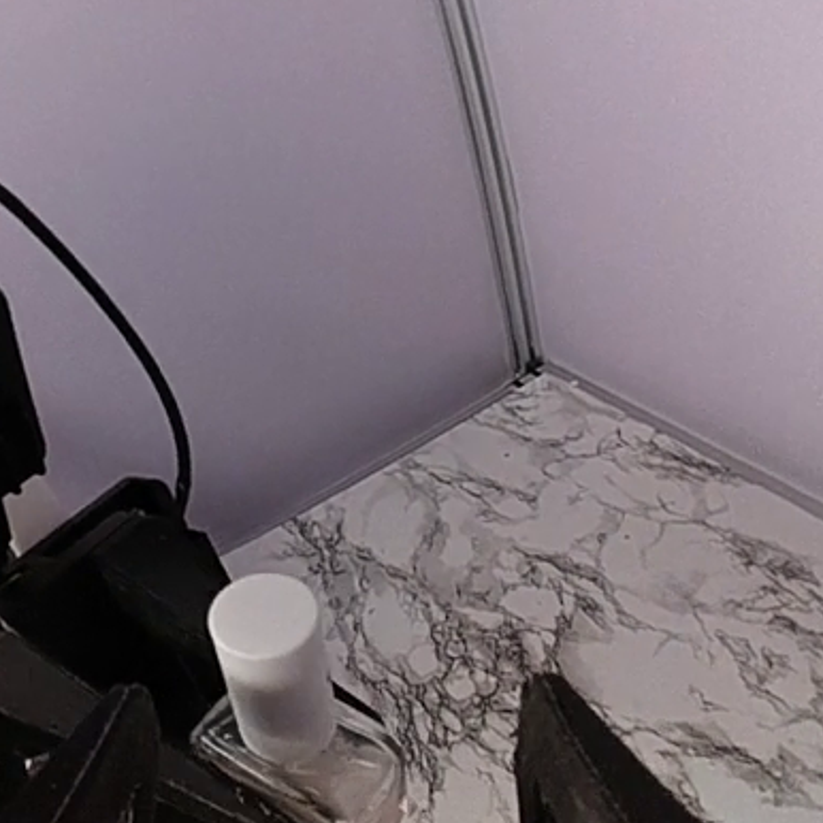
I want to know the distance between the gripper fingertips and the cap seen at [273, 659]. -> 0.015 metres
